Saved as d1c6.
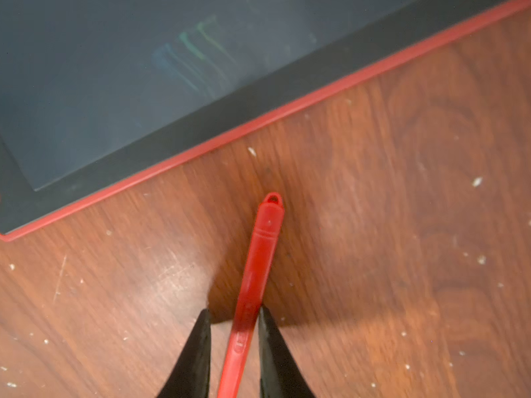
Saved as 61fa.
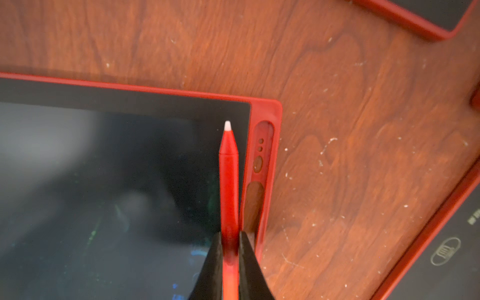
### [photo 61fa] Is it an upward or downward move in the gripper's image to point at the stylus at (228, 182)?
up

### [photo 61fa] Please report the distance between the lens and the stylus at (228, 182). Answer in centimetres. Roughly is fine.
8

